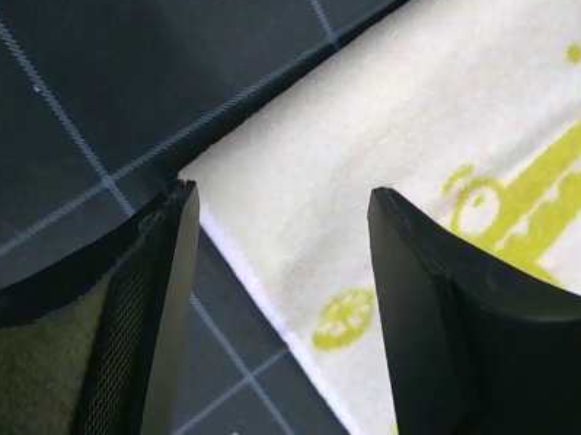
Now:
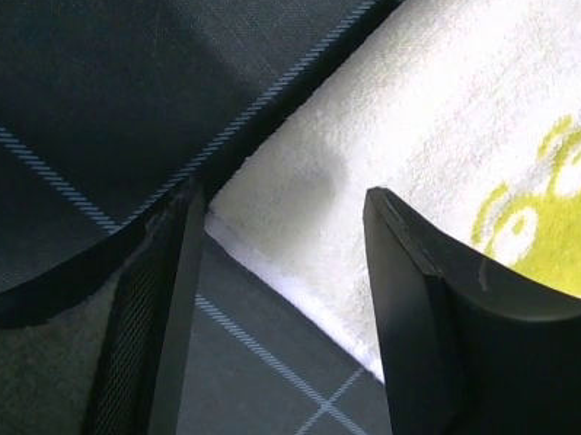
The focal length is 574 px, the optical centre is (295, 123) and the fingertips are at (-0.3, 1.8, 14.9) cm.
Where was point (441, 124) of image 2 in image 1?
[361, 148]
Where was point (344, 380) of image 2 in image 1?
[267, 356]
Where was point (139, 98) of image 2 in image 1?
[141, 85]
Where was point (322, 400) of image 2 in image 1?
[246, 371]
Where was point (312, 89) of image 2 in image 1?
[265, 102]
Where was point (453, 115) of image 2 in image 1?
[371, 143]
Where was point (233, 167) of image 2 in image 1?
[200, 149]
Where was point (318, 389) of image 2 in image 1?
[244, 359]
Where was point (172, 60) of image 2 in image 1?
[168, 64]
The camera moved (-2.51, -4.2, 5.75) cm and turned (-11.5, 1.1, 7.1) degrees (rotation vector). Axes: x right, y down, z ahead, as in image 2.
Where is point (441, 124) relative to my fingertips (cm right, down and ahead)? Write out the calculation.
In image 1: (361, 148)
Lens distortion: small
Without the rotation = (361, 148) rotated by (11.5, -1.1, -7.1) degrees = (346, 25)
Parallax in y = 25 − 124 = -99 px
Pixels from centre = 25 − 123 = -98 px
Depth = (focal length × move down − pixels from centre × move ahead) / parallax = (574 × (-4.2) − (-98) × 5.75) / (-99) = (-2410.8 − (-563.5)) / (-99) = -1847.3 / (-99) = 18.7 cm
Right of the camera = (x − centre x) × depth / focal length = (441 − 295) × 18.7 / 574 = 4.8 cm
Down from the camera = (y − centre y) × depth / focal length = (124 − 123) × 18.7 / 574 = 0.0 cm
From the fingertips = (right, down, depth) − fingertips = (4.8, 0.0, 18.7) − (-0.3, 1.8, 14.9) = (5.1, -1.8, 3.8) cm
Would closing now pinch that exact spot? no
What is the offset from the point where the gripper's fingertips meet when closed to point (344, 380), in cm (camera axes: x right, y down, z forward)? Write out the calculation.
In image 1: (267, 356)
Lens distortion: small
Without the rotation = (267, 356) rotated by (11.5, -1.1, -7.1) degrees = (278, 233)
Parallax in y = 233 − 380 = -147 px
Pixels from centre = 233 − 123 = 110 px
Depth = (focal length × move down − pixels from centre × move ahead) / parallax = (574 × (-4.2) − 110 × 5.75) / (-147) = (-2410.8 − 632.5) / (-147) = -3043.3 / (-147) = 20.7 cm
Right of the camera = (x − centre x) × depth / focal length = (344 − 295) × 20.7 / 574 = 1.8 cm
Down from the camera = (y − centre y) × depth / focal length = (380 − 123) × 20.7 / 574 = 9.3 cm
From the fingertips = (right, down, depth) − fingertips = (1.8, 9.3, 20.7) − (-0.3, 1.8, 14.9) = (2.1, 7.5, 5.8) cm
Would closing now pinch that exact spot? no
